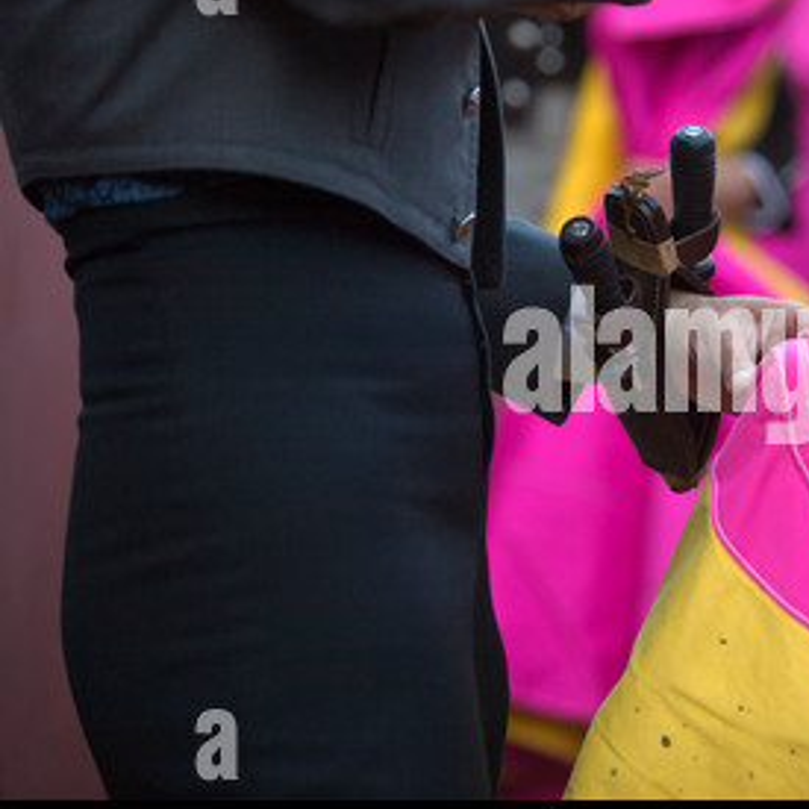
The estimated depth of the folded cape at (x=804, y=610) from the camera is 206 cm.
